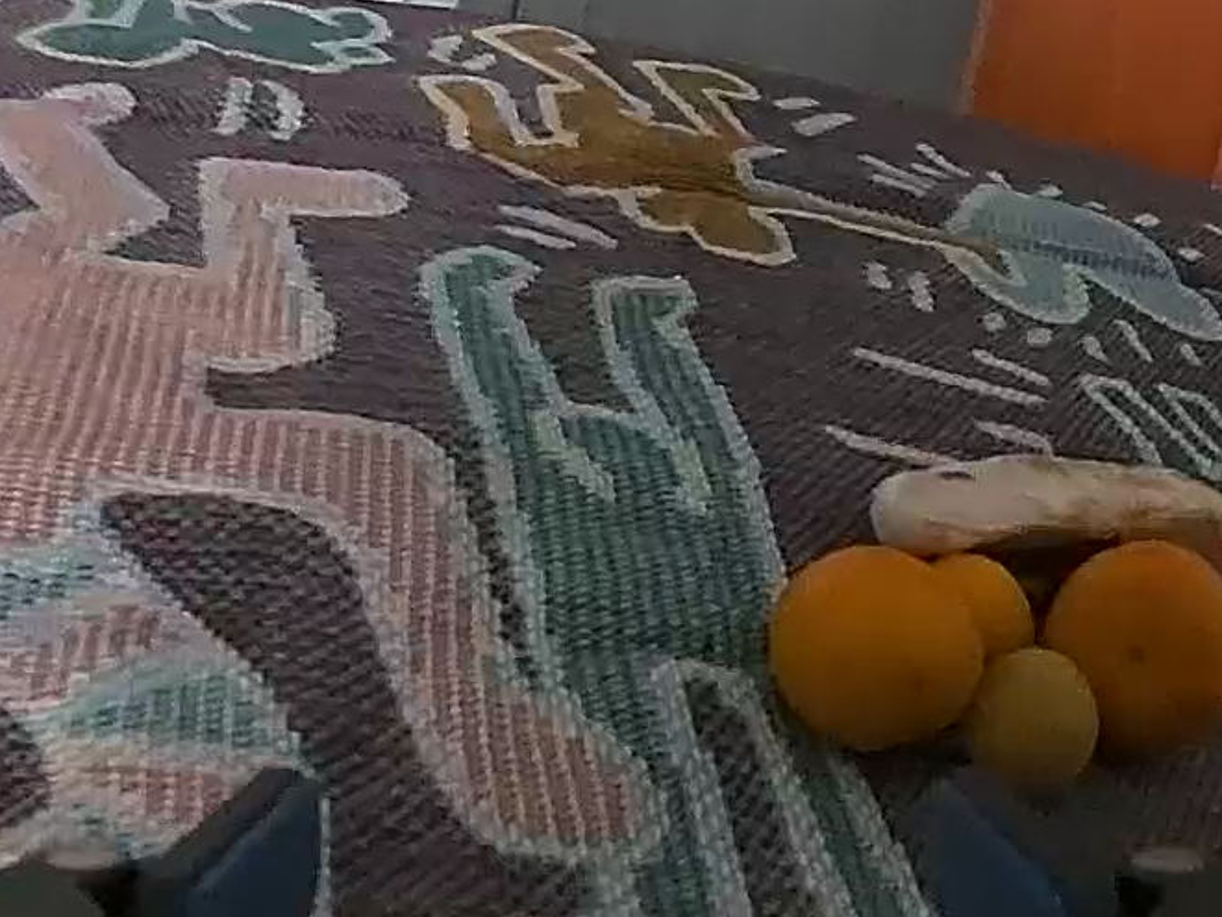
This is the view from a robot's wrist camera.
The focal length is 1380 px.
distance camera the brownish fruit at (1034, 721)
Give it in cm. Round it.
24 cm
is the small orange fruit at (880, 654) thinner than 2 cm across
nope
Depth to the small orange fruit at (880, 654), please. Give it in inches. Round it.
9 in
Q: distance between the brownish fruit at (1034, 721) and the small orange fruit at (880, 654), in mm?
33 mm
